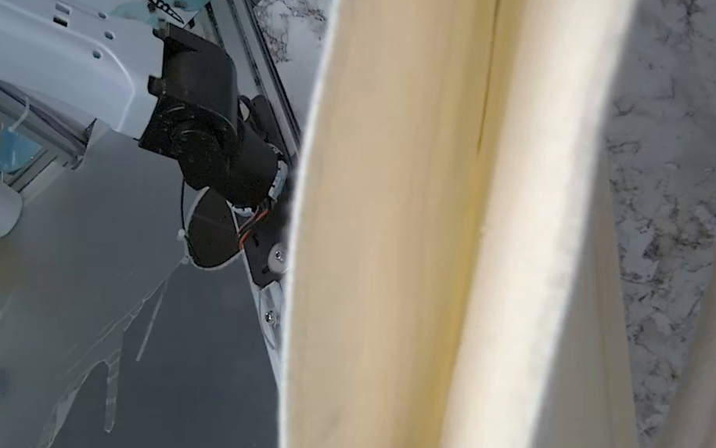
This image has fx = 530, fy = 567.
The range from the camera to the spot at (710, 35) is 15.0 in.
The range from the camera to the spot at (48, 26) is 13.2 in.
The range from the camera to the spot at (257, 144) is 19.0 in.
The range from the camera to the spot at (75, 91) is 13.9 in.
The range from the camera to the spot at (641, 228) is 13.6 in.
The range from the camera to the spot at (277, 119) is 21.9 in.
